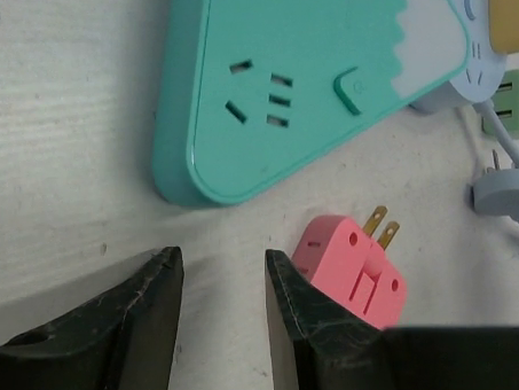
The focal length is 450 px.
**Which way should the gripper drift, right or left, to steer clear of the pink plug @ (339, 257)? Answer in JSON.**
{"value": "left"}

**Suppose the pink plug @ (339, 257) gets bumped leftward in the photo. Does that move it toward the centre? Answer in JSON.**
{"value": "yes"}

